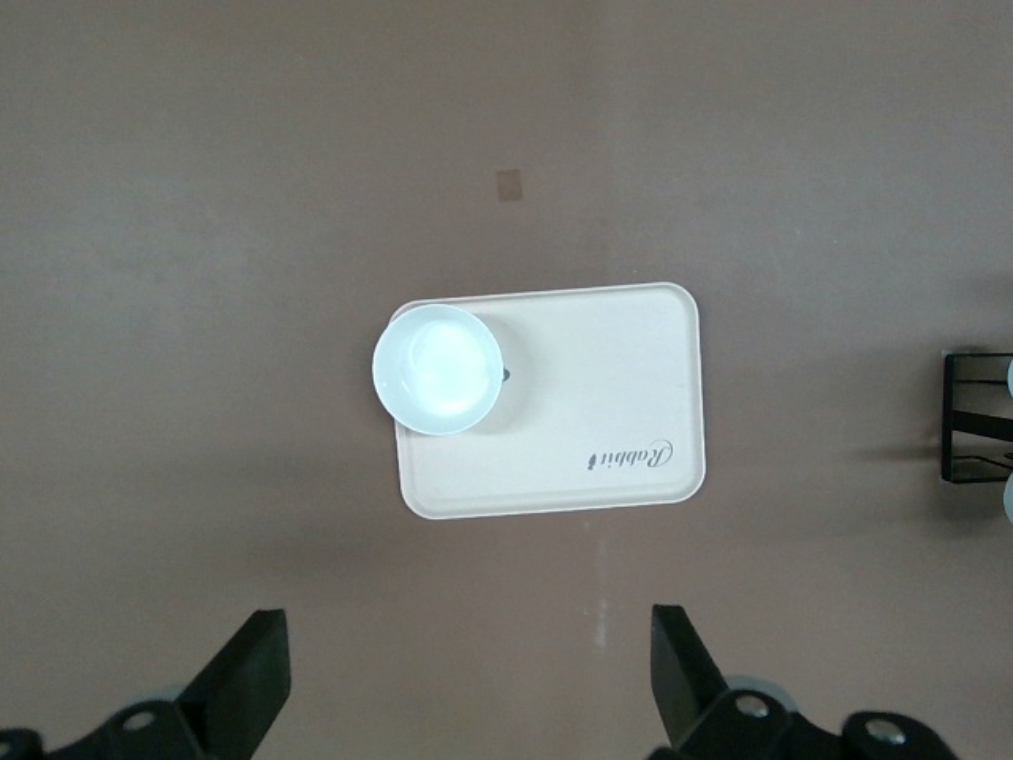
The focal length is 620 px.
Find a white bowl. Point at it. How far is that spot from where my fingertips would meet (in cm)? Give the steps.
Where the fingertips would meet: at (472, 618), depth ≈ 16.4 cm
White bowl: at (437, 360), depth ≈ 59.0 cm
Ahead = object depth − fingertip depth = 59.0 − 16.4 = 42.6 cm
Right of the fingertips ≈ -6.1 cm
Down from the fingertips ≈ -8.8 cm
Distance = √(ahead² + right² + down²) = √(42.6² + (-6.1)² + (-8.8)²) = 43.9 cm
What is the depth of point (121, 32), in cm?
58.4
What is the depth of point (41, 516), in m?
0.627
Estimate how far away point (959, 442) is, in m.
0.608
